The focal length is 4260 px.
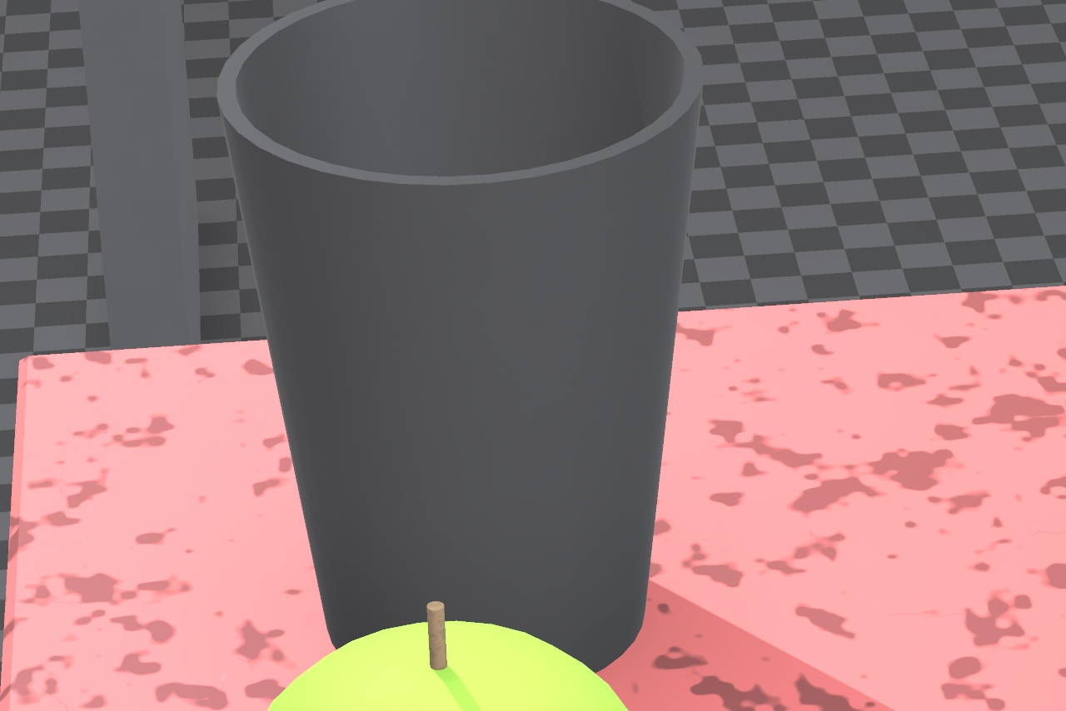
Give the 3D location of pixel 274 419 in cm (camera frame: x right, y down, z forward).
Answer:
(-4.9, 1.2, 80.3)

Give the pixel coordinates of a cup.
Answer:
[471,298]

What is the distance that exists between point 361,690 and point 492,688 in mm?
19

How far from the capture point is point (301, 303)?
0.68 metres

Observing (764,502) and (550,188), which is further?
(764,502)

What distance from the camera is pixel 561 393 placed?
0.68 m

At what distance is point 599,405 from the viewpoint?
690 millimetres

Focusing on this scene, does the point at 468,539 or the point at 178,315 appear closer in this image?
the point at 468,539

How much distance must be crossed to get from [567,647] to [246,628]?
60 mm

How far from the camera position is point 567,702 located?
0.61 m

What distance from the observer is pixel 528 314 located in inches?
26.47

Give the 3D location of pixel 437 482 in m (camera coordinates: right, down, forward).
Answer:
(-0.015, 0.021, 0.690)

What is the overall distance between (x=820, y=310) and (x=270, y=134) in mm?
162

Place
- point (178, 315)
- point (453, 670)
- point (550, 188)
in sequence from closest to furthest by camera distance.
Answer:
point (453, 670) → point (550, 188) → point (178, 315)

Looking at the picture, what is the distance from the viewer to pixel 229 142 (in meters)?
0.68

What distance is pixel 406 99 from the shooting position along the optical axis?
729 millimetres

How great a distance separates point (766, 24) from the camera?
3.15 meters

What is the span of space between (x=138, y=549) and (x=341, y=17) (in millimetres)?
109
